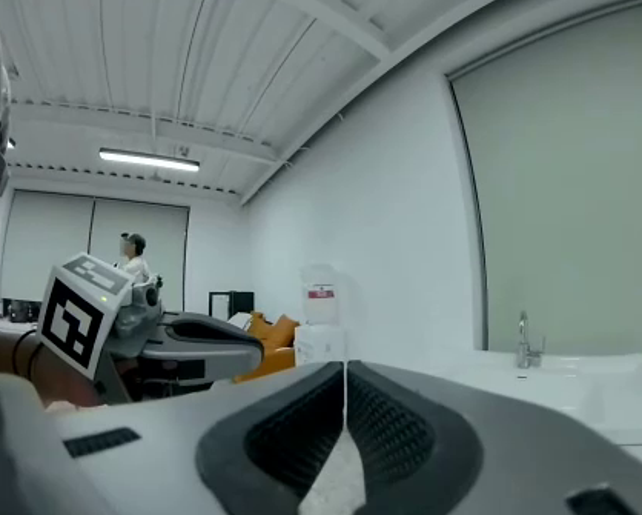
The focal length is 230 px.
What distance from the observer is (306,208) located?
7.831ft

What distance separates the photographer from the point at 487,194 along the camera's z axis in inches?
40.23

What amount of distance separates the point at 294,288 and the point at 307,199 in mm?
969

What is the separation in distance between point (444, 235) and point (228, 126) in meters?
2.441

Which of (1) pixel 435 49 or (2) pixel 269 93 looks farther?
(2) pixel 269 93

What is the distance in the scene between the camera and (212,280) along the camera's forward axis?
13.247ft

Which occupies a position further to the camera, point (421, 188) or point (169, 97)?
point (169, 97)

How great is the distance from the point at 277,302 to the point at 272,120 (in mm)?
2114

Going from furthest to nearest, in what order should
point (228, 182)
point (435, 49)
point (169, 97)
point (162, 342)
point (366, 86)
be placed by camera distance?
point (228, 182), point (169, 97), point (366, 86), point (435, 49), point (162, 342)

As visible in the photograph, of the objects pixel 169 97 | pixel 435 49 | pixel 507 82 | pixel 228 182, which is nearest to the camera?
pixel 507 82

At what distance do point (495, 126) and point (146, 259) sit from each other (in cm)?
491.4

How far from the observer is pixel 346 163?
1847mm

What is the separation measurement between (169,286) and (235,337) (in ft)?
14.634

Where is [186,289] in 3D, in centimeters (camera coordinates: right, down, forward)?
(-237.6, 57.4, 386.1)

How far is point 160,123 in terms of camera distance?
2026 mm

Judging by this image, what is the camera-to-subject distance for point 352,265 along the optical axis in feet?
5.673

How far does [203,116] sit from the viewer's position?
207.4 centimetres

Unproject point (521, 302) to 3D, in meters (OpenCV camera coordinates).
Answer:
(0.937, 0.220, 0.863)

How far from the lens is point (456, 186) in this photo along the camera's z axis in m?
1.048

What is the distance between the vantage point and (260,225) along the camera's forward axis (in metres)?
3.673

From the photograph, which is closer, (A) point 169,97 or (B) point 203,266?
(A) point 169,97

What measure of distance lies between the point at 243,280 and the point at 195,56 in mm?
3511

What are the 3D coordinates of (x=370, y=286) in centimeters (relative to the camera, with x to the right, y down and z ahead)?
(33.8, 20.1, 155.4)
